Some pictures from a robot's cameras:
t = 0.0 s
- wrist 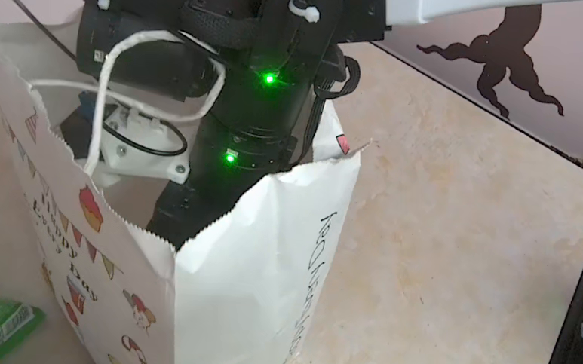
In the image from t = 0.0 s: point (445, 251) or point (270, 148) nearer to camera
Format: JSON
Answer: {"answer": "point (270, 148)"}
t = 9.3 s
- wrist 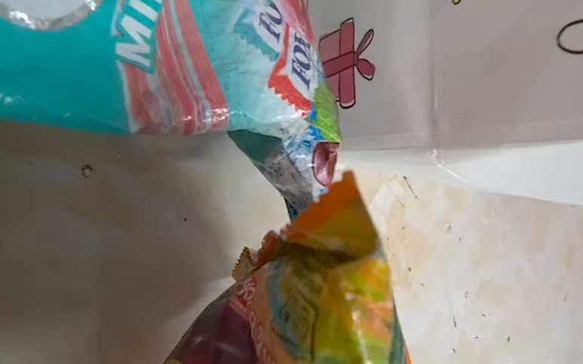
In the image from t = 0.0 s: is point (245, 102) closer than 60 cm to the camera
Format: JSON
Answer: {"answer": true}
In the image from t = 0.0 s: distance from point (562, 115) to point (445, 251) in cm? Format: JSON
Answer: {"answer_cm": 34.3}
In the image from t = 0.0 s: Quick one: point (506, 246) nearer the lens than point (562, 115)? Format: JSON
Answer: {"answer": true}
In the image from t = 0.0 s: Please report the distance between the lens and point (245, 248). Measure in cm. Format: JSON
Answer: {"answer_cm": 25.6}
